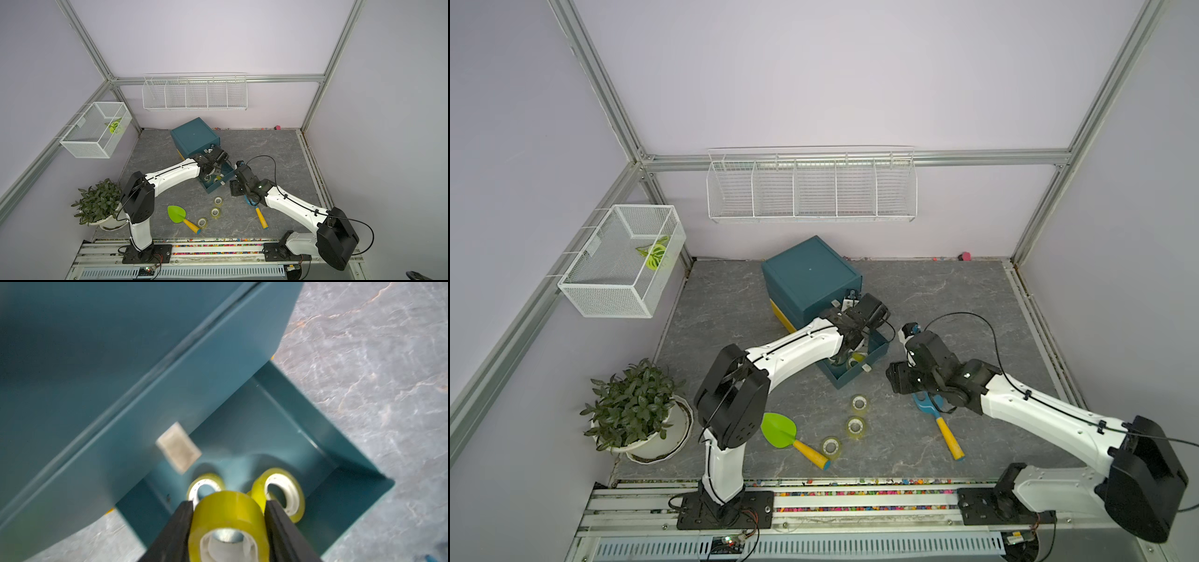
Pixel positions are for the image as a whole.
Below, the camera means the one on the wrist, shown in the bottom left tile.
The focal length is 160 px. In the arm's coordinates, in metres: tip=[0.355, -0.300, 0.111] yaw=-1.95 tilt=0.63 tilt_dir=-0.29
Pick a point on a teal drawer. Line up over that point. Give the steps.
Teal drawer: pixel (315, 437)
Going straight down, the gripper lands at: (226, 509)
Offset right in the picture ≈ 0.094 m
Offset up in the picture ≈ 0.045 m
Picture right, in the arm's axes = (cos(yaw), sin(yaw)) = (cos(-1.95), sin(-1.95)) = (-0.370, -0.929)
Picture up, in the arm's axes = (-sin(yaw), cos(yaw)) = (0.929, -0.370)
Move = offset right × picture right + offset up × picture up = 0.094 × (-0.370, -0.929) + 0.045 × (0.929, -0.370) = (0.007, -0.104) m
Target = tip + move = (0.355, -0.300) + (0.007, -0.104) = (0.362, -0.404) m
Distance to move = √(0.007² + (-0.104)²) = 0.104 m
Lined up before the move (within 0.02 m)? 0.104 ≥ 0.02, so no
